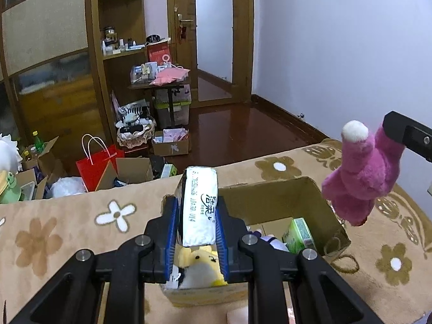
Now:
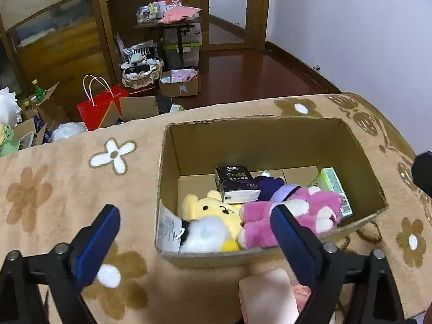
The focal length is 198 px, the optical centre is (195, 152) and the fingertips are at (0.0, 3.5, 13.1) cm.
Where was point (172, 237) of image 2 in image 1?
[171, 279]
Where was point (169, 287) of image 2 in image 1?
[169, 321]
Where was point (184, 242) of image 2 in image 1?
[181, 283]
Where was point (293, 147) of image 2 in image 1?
[267, 206]
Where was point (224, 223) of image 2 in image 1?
[213, 268]
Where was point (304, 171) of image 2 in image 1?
[280, 222]
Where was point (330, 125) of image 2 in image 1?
[298, 184]
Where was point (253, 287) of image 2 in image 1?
[236, 315]
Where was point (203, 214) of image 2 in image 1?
[195, 262]
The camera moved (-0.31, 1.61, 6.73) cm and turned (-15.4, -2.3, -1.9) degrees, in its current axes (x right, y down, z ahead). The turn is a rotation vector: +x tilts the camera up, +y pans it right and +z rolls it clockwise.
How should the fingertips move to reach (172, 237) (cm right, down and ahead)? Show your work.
In image 1: (171, 279)
Lens distortion: too large to triangulate
Estimated depth ~ 16.4 cm
Right of the camera ~ -2.1 cm
Down from the camera ~ 7.7 cm
Offset = (right, down, depth) - fingertips = (-2.1, 7.7, 16.4) - (0.0, 3.5, 13.1) = (-2.1, 4.2, 3.3) cm
Between the fingers? no
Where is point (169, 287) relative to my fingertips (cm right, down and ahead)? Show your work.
In image 1: (169, 321)
Lens distortion: too large to triangulate
Estimated depth ~ 19.8 cm
Right of the camera ~ -3.2 cm
Down from the camera ~ 16.5 cm
Offset = (right, down, depth) - fingertips = (-3.2, 16.5, 19.8) - (0.0, 3.5, 13.1) = (-3.2, 13.0, 6.7) cm
Between the fingers? no
